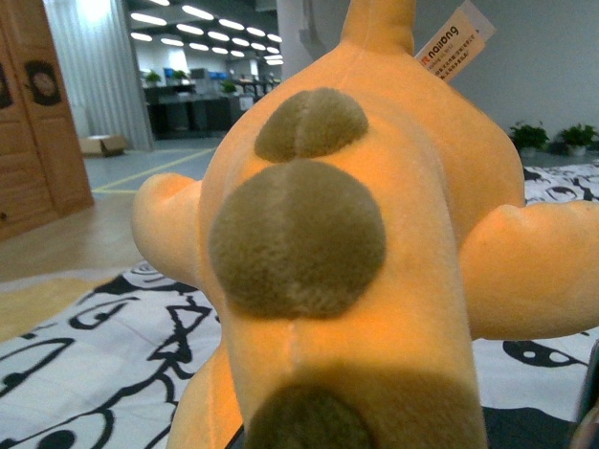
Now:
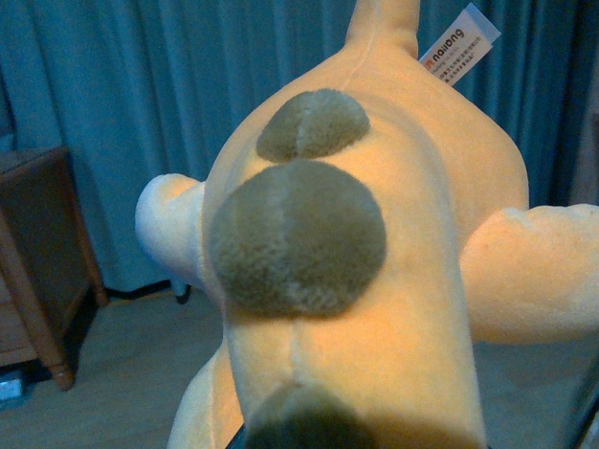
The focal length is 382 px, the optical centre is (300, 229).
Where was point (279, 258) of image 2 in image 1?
moved
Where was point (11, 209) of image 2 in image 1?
out of view
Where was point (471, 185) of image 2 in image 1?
moved
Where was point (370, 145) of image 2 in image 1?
moved
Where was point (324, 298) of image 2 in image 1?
moved
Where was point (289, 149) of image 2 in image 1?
moved
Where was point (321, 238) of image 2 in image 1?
moved
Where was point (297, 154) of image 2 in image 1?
moved
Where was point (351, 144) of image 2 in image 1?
moved
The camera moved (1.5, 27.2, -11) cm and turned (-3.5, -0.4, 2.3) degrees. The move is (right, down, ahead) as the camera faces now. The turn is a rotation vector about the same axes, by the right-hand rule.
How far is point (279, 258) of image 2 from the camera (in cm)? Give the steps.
In image 1: it moved, so can't triangulate
Depth by eye: about 5.7 cm
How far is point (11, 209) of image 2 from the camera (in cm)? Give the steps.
In image 1: out of view, so can't triangulate
Depth by eye: about 73.5 cm
